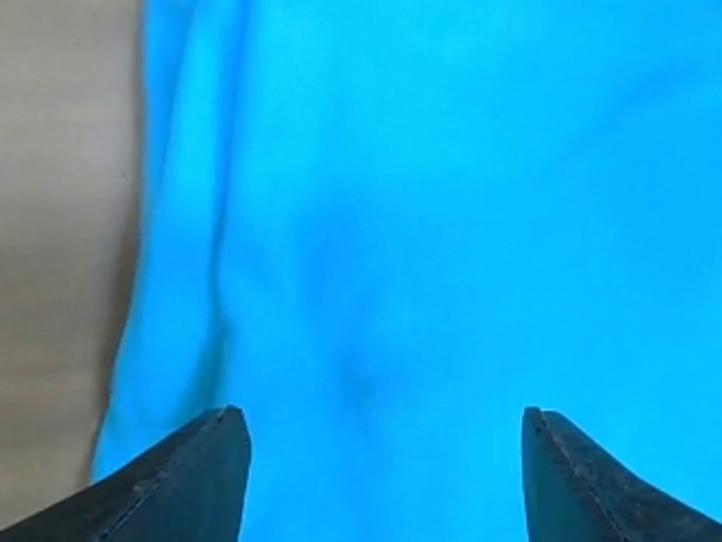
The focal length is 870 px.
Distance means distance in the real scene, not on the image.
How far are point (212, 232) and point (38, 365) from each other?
0.054 m

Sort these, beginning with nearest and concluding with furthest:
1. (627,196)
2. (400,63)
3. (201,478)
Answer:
(201,478) < (400,63) < (627,196)

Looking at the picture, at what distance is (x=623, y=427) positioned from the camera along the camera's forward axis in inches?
11.33

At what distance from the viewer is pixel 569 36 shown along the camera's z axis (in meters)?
0.277

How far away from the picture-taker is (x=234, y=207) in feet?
0.734

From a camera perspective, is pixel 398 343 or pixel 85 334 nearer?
pixel 85 334

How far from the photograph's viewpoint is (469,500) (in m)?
0.264

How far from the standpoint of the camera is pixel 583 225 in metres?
0.280

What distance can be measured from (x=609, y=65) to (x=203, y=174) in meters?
0.143

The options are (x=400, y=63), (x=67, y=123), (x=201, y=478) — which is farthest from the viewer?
(x=400, y=63)

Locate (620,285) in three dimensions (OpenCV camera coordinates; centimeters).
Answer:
(8.7, 0.5, 28.7)

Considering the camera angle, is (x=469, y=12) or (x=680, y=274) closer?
(x=469, y=12)

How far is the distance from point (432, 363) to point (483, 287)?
2.8 centimetres

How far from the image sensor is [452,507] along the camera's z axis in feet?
0.858

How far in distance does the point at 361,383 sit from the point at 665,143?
0.460 feet

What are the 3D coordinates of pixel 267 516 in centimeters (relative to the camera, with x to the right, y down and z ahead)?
(-2.5, 6.7, 23.3)

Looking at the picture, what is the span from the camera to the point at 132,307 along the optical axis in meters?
0.222

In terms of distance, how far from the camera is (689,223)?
302 millimetres

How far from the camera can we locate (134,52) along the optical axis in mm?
229

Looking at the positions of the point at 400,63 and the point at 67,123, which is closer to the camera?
the point at 67,123

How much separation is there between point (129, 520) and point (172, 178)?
0.446 ft

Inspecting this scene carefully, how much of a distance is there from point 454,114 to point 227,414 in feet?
0.449

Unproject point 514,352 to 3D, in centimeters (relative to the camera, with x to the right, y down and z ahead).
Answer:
(4.8, 2.6, 26.9)
